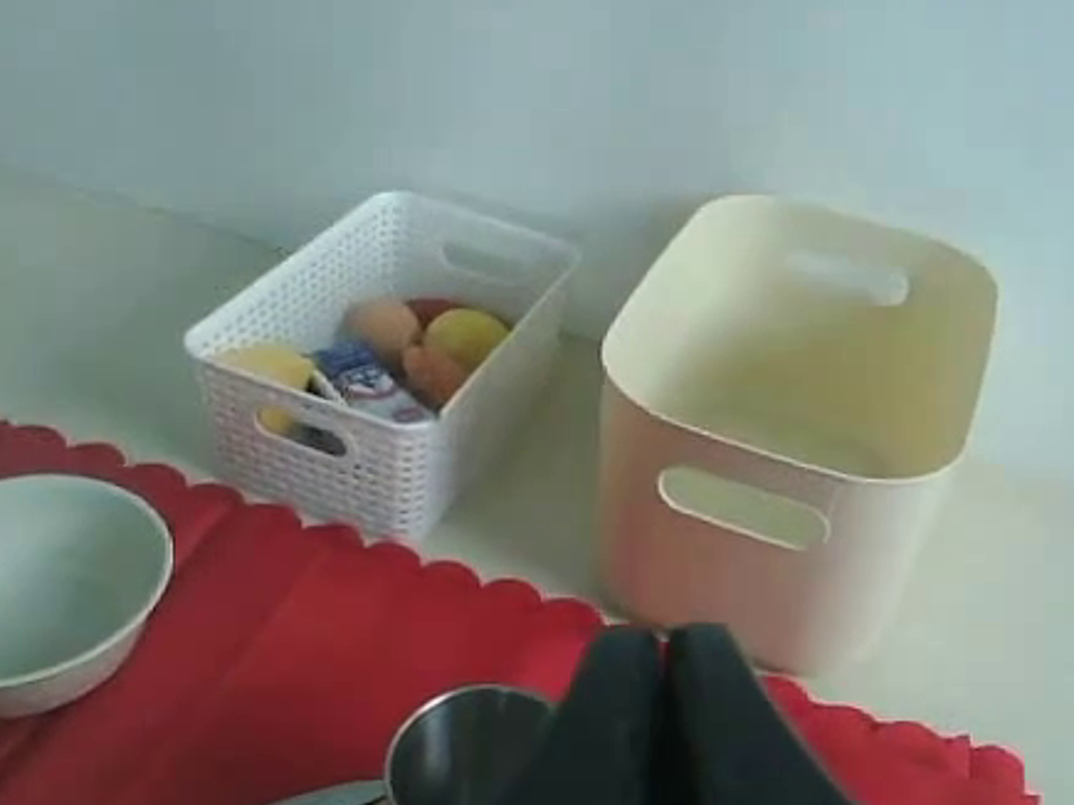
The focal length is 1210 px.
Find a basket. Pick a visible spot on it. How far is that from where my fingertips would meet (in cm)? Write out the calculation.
Where the fingertips would meet: at (659, 717), depth ≈ 12.0 cm
Basket: at (388, 480), depth ≈ 62.8 cm
Ahead = object depth - fingertip depth = 62.8 - 12.0 = 50.8 cm
Right of the fingertips ≈ -13.3 cm
Down from the fingertips ≈ 2.0 cm
Total distance = √(ahead² + right² + down²) = √(50.8² + (-13.3)² + 2.0²) = 52.6 cm
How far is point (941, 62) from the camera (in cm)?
65.3
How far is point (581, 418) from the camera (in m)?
0.765
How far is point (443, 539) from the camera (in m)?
0.664
